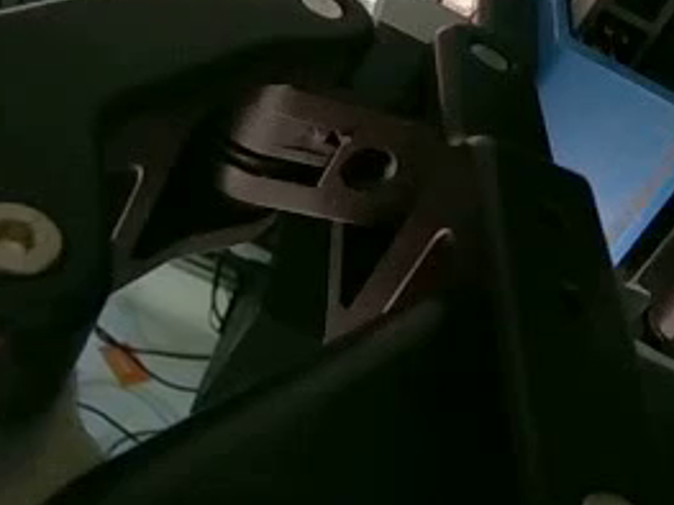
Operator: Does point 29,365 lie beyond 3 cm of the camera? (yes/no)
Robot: yes
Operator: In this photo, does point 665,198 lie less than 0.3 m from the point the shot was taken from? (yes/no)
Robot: yes
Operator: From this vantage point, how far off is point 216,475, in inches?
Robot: 2.7 in
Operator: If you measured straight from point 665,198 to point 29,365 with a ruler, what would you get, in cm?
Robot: 9.1 cm
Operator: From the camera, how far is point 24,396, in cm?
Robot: 7.6 cm
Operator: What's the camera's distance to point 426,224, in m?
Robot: 0.101 m
